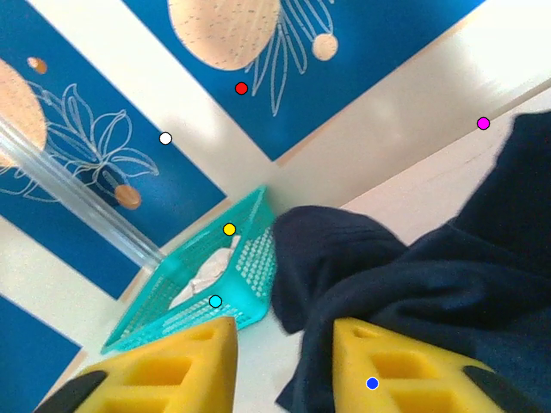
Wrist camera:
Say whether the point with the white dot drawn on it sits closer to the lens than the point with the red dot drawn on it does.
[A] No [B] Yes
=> A
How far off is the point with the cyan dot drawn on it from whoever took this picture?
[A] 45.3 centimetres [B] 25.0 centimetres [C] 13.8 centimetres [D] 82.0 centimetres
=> A
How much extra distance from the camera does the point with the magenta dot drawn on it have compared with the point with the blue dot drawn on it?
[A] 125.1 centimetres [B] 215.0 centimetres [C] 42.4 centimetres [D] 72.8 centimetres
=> C
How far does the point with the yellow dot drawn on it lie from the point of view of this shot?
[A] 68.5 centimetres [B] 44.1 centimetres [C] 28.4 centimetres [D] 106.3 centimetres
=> A
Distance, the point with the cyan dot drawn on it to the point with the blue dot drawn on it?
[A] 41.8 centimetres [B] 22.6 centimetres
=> A
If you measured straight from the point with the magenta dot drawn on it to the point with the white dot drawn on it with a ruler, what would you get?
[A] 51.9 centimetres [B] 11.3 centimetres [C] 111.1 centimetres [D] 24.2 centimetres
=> A
